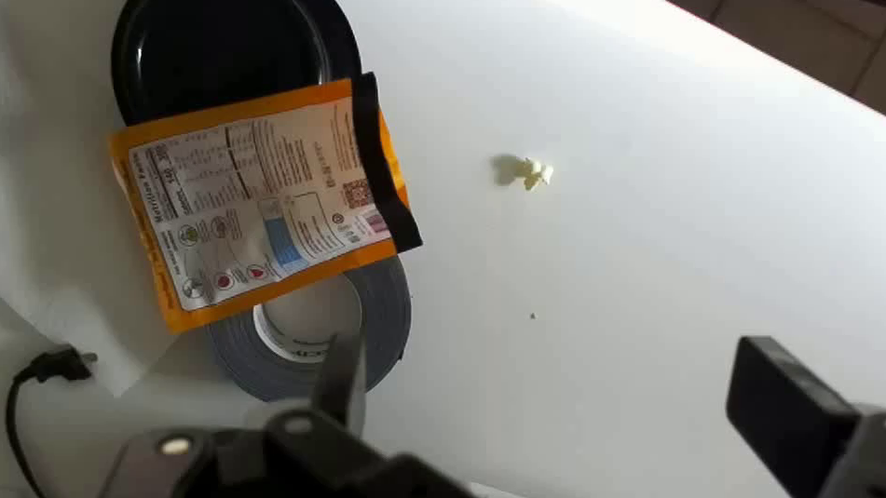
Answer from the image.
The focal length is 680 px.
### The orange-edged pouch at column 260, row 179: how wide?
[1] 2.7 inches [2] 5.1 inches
[2]

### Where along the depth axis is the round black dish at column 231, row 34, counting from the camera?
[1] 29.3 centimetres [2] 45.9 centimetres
[2]

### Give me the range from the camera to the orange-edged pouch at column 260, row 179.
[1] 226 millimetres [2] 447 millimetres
[2]

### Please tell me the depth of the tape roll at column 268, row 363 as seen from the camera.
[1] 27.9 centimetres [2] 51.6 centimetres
[2]

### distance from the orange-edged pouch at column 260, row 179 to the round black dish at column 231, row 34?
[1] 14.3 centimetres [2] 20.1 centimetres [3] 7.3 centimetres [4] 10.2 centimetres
[4]

